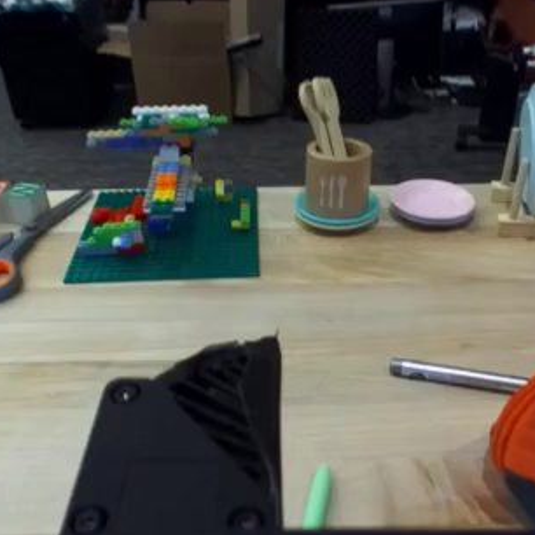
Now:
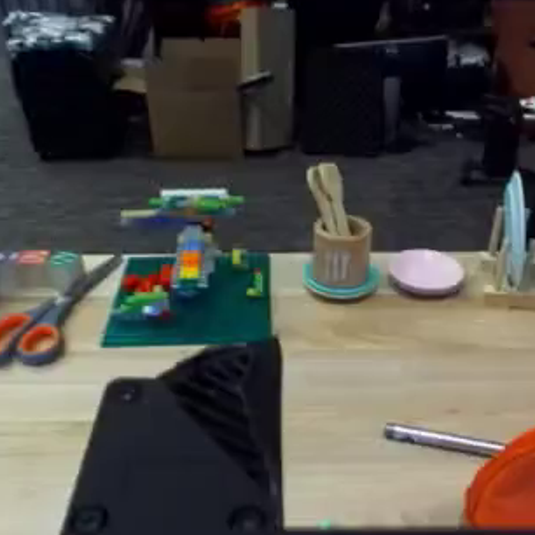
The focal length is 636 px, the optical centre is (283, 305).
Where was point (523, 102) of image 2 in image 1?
[527, 49]
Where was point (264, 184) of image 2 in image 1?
[255, 152]
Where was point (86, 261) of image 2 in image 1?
[51, 196]
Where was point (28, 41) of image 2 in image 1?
[7, 2]
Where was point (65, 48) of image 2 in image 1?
[46, 9]
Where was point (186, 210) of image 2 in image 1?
[160, 129]
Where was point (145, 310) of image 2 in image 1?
[115, 242]
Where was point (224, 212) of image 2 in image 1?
[204, 131]
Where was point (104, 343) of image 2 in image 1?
[67, 279]
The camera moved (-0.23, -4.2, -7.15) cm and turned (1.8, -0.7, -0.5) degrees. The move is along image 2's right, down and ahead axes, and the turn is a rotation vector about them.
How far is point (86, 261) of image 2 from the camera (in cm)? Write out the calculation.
Same point in image 1: (51, 196)
Lens distortion: small
Without the rotation = (51, 196) rotated by (-1.8, 0.7, 0.5) degrees = (62, 215)
Parallax in y = 215 - 261 = -46 px
Pixels from centre = 215 - 305 = -90 px
Depth = (focal length * move down - pixels from centre * move ahead) / parallax = (636 * (-4.2) - (-90) * (-7.15)) / (-46) = (-2671.2 - 643.5) / (-46) = -3314.7 / (-46) = 72.1 cm
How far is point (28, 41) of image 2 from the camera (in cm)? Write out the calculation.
Same point in image 1: (7, 2)
Lens distortion: small
Without the rotation = (7, 2) rotated by (-1.8, 0.7, 0.5) degrees = (23, 25)
Parallax in y = 25 - 41 = -16 px
Pixels from centre = 25 - 305 = -280 px
Depth = (focal length * move down - pixels from centre * move ahead) / parallax = (636 * (-4.2) - (-280) * (-7.15)) / (-16) = (-2671.2 - 2002) / (-16) = -4673.2 / (-16) = 292.1 cm
